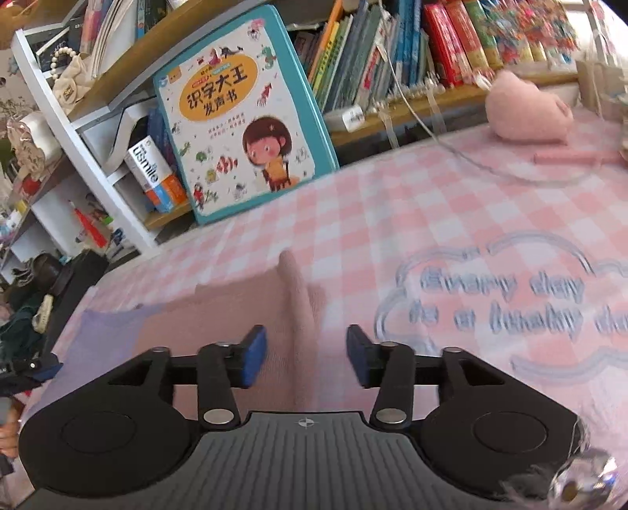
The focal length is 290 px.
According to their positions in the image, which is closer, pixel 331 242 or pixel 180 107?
pixel 331 242

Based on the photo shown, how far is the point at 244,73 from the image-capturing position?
0.35 m

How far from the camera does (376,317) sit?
0.603ft

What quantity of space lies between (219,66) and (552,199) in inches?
17.50

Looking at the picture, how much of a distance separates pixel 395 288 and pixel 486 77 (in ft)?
1.29

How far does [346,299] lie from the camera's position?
0.21 meters

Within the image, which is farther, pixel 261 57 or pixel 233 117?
pixel 233 117

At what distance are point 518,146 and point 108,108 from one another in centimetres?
73.9

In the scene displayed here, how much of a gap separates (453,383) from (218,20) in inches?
22.30

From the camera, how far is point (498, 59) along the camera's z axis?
1.107ft

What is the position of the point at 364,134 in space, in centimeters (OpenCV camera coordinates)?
(8.5, -17.7, 37.7)

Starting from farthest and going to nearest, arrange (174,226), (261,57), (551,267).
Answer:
1. (174,226)
2. (261,57)
3. (551,267)

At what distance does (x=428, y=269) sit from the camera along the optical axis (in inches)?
7.57

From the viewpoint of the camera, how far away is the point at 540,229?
0.16 m

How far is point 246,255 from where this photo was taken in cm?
32.7

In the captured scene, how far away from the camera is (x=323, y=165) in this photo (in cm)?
36.9

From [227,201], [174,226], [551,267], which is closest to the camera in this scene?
[551,267]

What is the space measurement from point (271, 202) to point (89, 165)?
14.84 inches

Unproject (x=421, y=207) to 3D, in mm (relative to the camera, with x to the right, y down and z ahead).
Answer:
(106, -49, 246)

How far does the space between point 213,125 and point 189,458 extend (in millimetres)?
441

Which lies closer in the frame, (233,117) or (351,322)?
(351,322)

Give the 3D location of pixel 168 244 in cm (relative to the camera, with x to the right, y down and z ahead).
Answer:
(-24.9, -3.1, 50.3)

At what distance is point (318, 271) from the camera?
9.69 inches
